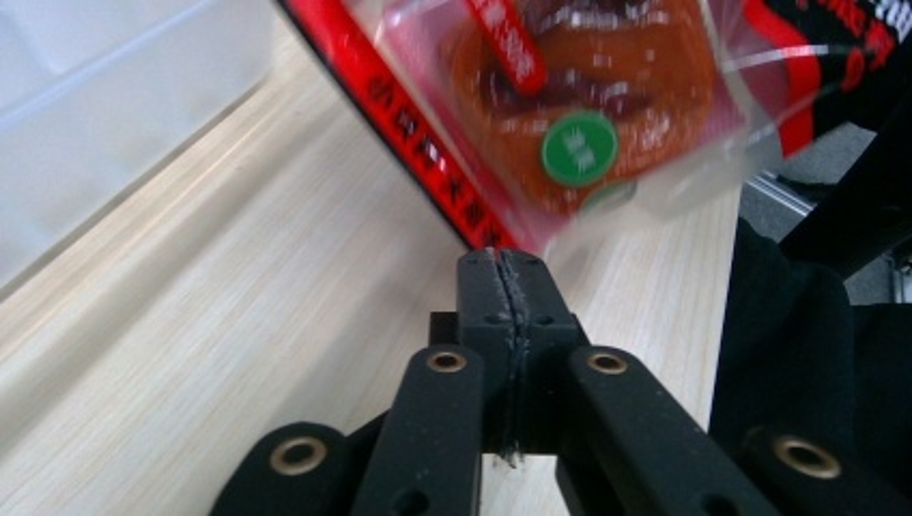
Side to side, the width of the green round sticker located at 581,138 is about 2 cm.
